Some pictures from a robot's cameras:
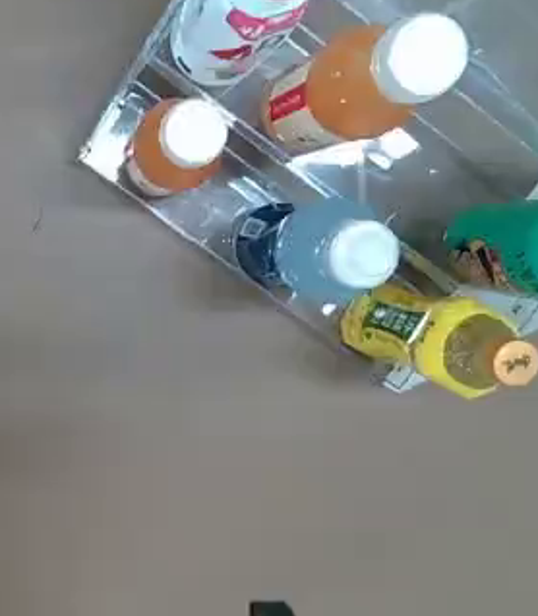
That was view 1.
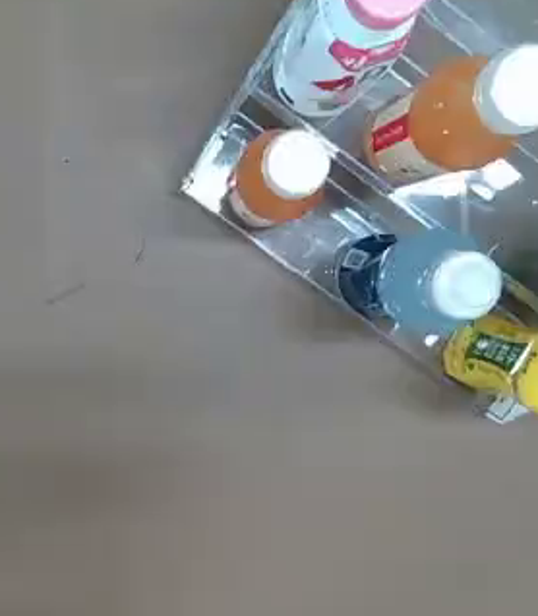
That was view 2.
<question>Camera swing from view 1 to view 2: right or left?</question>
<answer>left</answer>
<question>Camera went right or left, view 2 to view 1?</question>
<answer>right</answer>
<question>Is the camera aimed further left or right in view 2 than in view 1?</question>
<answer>left</answer>
